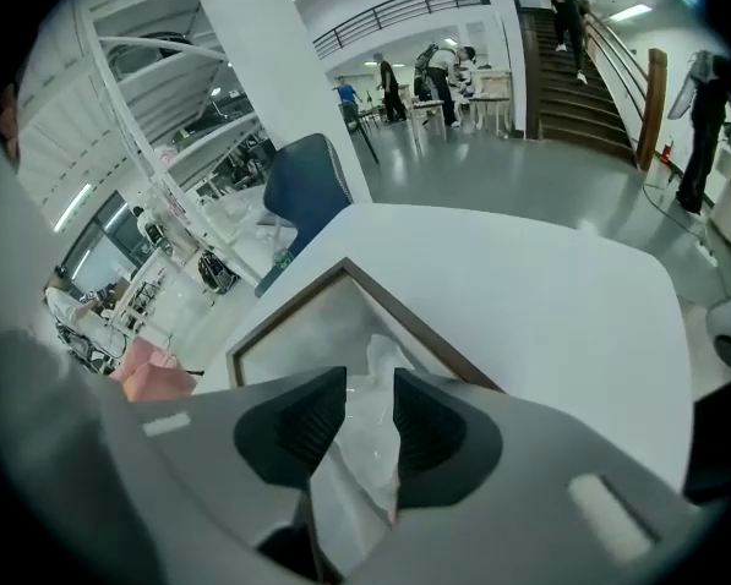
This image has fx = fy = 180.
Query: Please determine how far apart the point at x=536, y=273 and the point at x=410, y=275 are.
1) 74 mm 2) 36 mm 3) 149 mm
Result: 3
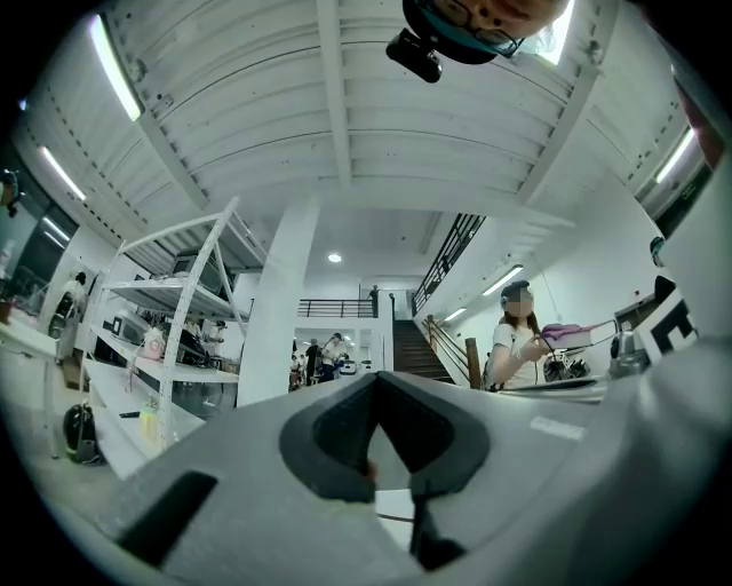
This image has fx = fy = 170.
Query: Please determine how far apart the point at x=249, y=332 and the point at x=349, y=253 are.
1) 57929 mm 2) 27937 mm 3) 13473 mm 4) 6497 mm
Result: 4
